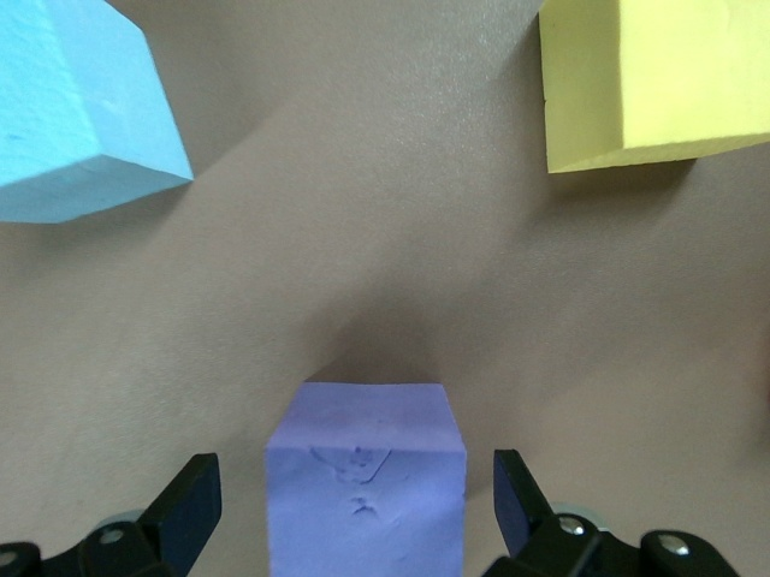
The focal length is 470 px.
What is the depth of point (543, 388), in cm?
19.6
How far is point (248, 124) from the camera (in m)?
0.182
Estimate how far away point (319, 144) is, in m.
0.183
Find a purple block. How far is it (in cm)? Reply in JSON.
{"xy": [365, 459], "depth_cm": 13.7}
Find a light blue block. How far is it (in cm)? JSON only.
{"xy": [89, 137], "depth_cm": 12.2}
